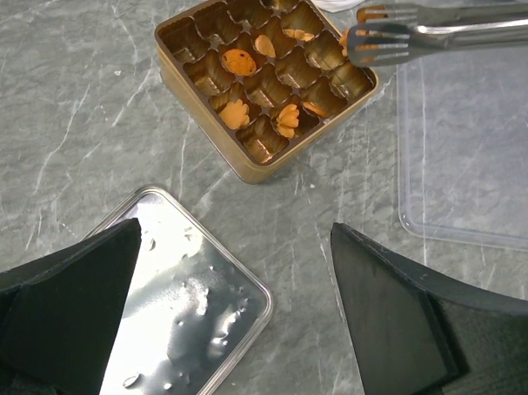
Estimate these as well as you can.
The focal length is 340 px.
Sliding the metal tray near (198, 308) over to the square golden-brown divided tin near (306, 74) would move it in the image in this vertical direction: up.
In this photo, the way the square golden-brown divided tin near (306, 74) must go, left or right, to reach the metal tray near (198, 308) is left.
